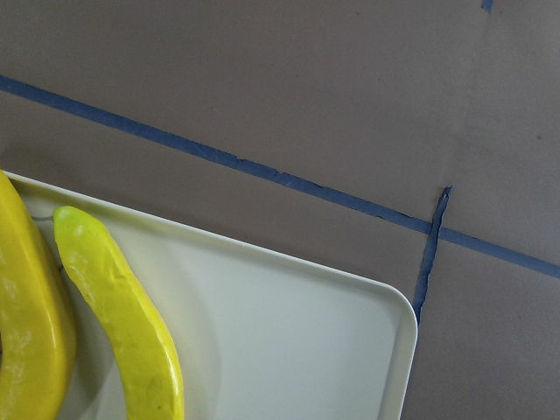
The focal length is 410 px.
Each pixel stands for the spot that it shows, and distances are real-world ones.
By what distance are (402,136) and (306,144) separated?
0.08m

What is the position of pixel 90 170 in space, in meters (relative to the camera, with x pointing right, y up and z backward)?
(-0.131, 0.029, -0.281)

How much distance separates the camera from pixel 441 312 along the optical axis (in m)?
0.32

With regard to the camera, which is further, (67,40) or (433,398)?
(433,398)

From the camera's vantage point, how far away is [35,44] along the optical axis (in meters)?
0.28

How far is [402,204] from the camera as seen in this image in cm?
32.4

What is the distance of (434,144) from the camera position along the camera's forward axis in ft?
1.10

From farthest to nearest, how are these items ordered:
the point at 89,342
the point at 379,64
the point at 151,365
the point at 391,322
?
the point at 379,64, the point at 391,322, the point at 89,342, the point at 151,365

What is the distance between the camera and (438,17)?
35.0 centimetres

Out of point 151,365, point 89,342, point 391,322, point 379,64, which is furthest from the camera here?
point 379,64

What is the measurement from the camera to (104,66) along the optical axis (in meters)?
0.29

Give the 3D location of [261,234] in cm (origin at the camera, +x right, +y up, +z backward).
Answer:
(-1.4, -1.7, -29.9)

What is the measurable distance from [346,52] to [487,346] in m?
0.26

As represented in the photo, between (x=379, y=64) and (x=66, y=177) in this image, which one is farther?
(x=379, y=64)

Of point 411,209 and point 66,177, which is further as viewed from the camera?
point 411,209

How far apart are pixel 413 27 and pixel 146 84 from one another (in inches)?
8.83

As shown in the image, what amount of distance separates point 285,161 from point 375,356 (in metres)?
0.16

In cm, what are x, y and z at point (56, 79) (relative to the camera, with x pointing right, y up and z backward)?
(-15.6, 9.3, -28.2)

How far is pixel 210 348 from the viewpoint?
28.3 cm

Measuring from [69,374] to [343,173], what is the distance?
9.09 inches

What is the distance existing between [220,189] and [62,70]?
0.14m

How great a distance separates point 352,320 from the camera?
30.4cm

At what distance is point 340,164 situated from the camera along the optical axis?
318mm
